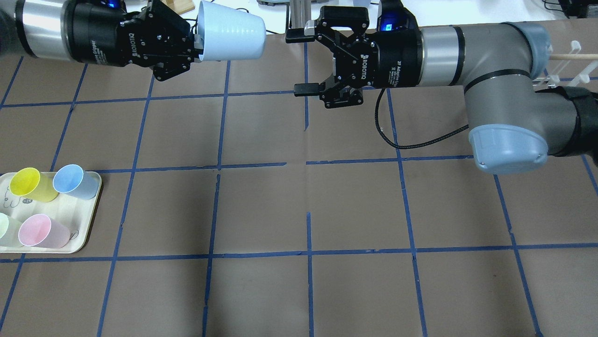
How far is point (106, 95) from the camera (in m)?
1.02
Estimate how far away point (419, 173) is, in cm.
85.9
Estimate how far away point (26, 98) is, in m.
1.04
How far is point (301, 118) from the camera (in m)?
0.94
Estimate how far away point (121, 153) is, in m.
0.93
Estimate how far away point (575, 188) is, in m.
0.82
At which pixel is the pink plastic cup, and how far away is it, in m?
(36, 230), 0.801 m
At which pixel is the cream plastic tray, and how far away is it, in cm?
(74, 205), 86.7 cm
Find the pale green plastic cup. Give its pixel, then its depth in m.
(11, 238), 0.775 m
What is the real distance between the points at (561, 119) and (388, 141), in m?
0.54
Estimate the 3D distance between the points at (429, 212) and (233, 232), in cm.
49.1
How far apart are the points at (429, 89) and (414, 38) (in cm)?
59.3
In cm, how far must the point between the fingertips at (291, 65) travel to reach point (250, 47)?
6.1
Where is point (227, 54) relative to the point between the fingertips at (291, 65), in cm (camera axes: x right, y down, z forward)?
-8.5, -0.7, -2.1
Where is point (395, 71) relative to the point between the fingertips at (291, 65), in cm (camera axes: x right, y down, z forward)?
13.5, 2.1, -4.3
